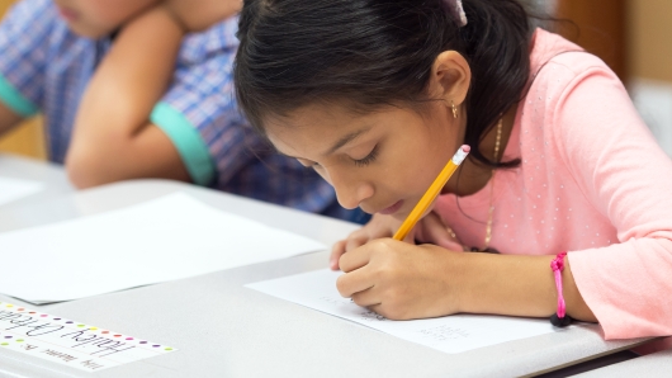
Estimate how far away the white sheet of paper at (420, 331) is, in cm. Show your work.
Endpoints: (262, 280), (522, 339)
Actual size ≈ 20.8 cm
Size in the image = √((522 − 262)² + (339 − 280)²) = 267 px
Focal length ≈ 2490 px
Depth = focal length × actual size ÷ size in the image = 2490 × 20.8 ÷ 267 = 194.0 cm
